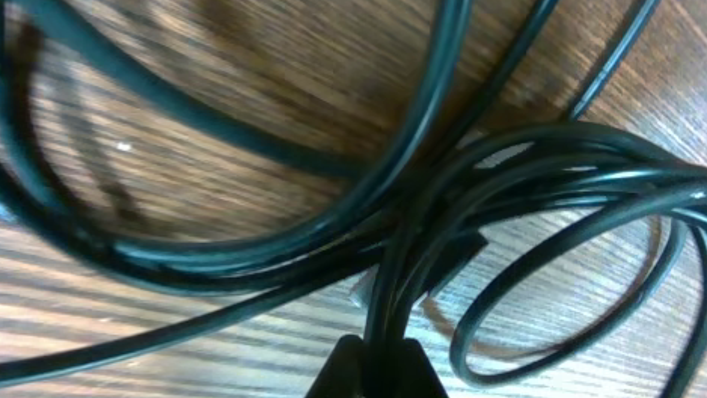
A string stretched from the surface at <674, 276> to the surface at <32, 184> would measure 18 cm.
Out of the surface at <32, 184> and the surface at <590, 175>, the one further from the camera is the surface at <590, 175>.
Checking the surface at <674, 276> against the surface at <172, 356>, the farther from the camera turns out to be the surface at <674, 276>.
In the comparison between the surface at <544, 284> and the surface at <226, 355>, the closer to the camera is the surface at <226, 355>.
